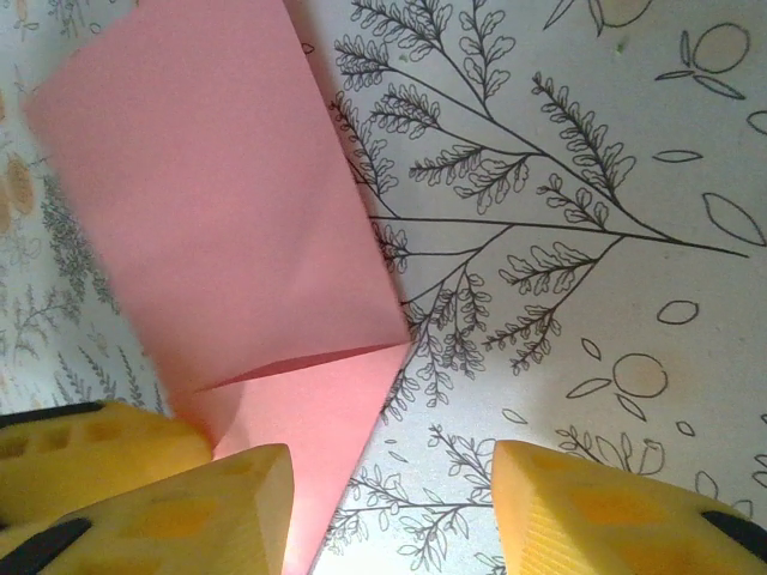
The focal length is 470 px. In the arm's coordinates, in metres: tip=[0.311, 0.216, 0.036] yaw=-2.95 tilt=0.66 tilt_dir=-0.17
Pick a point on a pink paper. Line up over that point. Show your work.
Pink paper: at (185, 126)
Going straight down, the gripper lands at: (450, 416)
Error right in the picture ~ -0.089 m
Error up in the picture ~ 0.072 m
Picture right, in the arm's axes = (cos(yaw), sin(yaw)) = (cos(-2.95), sin(-2.95)) = (-0.982, -0.190)
Picture up, in the arm's axes = (-sin(yaw), cos(yaw)) = (0.190, -0.982)
Move = error right * picture right + error up * picture up = -0.089 * (-0.982, -0.190) + 0.072 * (0.190, -0.982) = (0.101, -0.054) m
New position = tip + move = (0.311, 0.216) + (0.101, -0.054) = (0.412, 0.162) m
Length of the move = sqrt(0.101**2 + (-0.054)**2) = 0.115 m
Lined up before moving (within 0.02 m)? 0.115 >= 0.02, so no
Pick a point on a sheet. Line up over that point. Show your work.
Sheet: at (645, 386)
Going straight down, the gripper lands at: (450, 416)
Error right in the picture ~ 0.040 m
Error up in the picture ~ 0.018 m
Picture right, in the arm's axes = (cos(yaw), sin(yaw)) = (cos(-2.95), sin(-2.95)) = (-0.982, -0.190)
Picture up, in the arm's axes = (-sin(yaw), cos(yaw)) = (0.190, -0.982)
Move = error right * picture right + error up * picture up = 0.040 * (-0.982, -0.190) + 0.018 * (0.190, -0.982) = (-0.036, -0.025) m
New position = tip + move = (0.311, 0.216) + (-0.036, -0.025) = (0.275, 0.191) m
Length of the move = sqrt((-0.036)**2 + (-0.025)**2) = 0.044 m
Lined up before moving (within 0.02 m)? 0.044 >= 0.02, so no
